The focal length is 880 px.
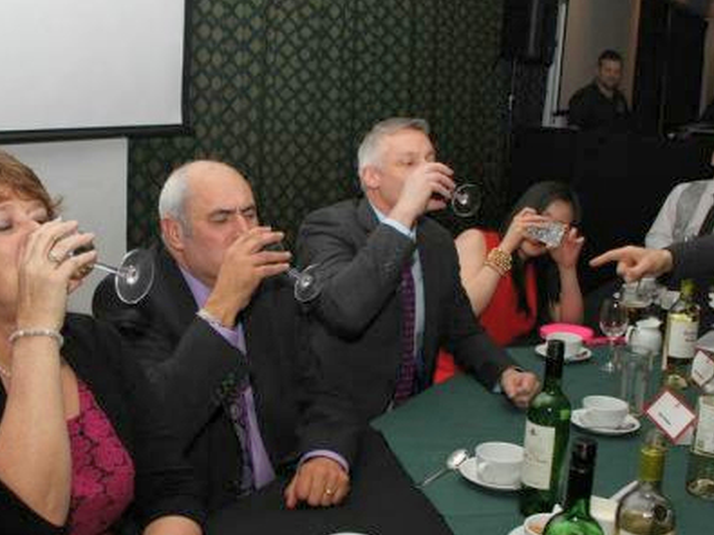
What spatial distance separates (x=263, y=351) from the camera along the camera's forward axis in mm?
2000

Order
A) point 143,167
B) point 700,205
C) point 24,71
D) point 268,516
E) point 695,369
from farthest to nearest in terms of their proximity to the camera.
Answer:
point 700,205, point 143,167, point 24,71, point 695,369, point 268,516

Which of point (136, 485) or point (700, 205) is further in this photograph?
point (700, 205)

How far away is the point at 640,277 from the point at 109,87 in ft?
6.84

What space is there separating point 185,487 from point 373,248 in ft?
3.13

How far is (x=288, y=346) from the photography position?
6.81 feet

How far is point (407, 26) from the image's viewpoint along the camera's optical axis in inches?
210

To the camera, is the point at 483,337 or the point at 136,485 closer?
the point at 136,485

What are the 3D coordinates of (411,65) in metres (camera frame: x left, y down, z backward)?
(-0.33, -1.23, -5.41)

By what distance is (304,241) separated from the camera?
2670 millimetres

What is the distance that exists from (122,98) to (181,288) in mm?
1729

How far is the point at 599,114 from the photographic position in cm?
743

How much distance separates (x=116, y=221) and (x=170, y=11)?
0.90 metres

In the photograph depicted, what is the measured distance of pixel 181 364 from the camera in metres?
1.74

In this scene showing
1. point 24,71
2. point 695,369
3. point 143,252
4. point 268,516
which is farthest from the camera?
point 24,71

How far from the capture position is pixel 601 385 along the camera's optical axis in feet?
7.85

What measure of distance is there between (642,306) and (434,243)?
71cm

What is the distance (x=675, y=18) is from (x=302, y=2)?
30.7 ft

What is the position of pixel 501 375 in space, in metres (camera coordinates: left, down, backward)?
(-0.36, 0.27, -2.27)

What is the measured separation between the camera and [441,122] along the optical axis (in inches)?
235

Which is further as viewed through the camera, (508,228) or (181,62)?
(181,62)

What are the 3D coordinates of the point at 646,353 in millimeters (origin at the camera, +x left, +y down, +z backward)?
(-701, 208, -2198)

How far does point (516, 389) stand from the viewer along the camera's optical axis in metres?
2.15
